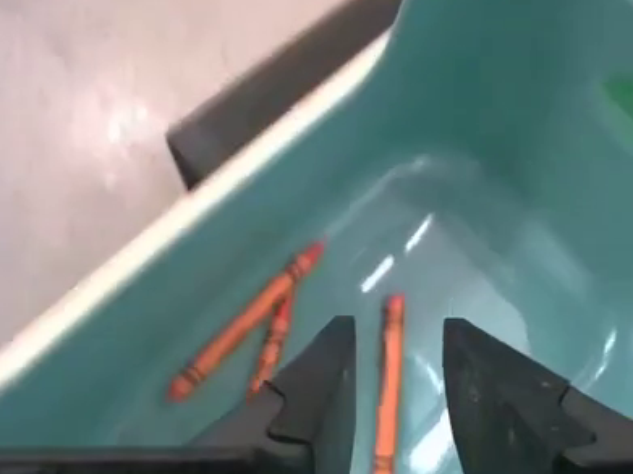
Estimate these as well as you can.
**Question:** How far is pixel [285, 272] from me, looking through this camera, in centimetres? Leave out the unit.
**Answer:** 23.4

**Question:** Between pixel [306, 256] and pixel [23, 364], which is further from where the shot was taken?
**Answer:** pixel [306, 256]

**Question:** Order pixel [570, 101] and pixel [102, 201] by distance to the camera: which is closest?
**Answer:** pixel [570, 101]

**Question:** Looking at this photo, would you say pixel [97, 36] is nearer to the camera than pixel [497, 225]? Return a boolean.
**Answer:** False

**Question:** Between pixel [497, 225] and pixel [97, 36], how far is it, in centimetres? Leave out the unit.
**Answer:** 116.6

